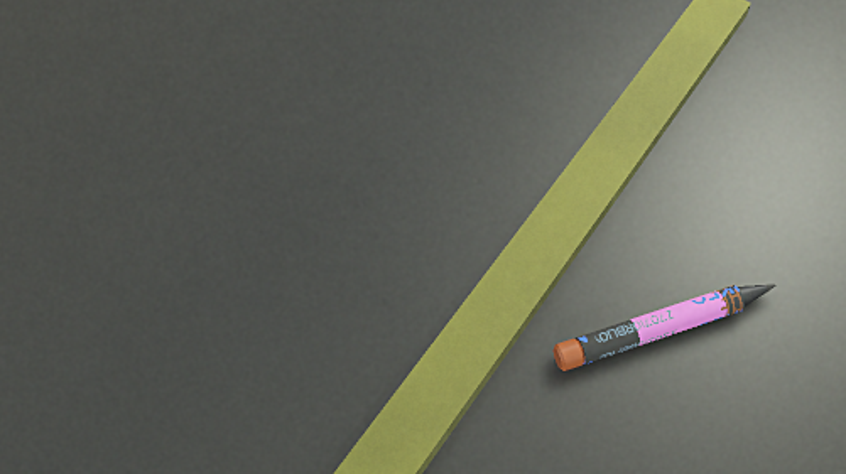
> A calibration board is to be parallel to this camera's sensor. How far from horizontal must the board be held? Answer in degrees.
Around 32°
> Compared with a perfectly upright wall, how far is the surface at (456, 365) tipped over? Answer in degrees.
Around 90°
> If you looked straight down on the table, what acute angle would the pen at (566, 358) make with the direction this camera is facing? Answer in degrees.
Around 72°
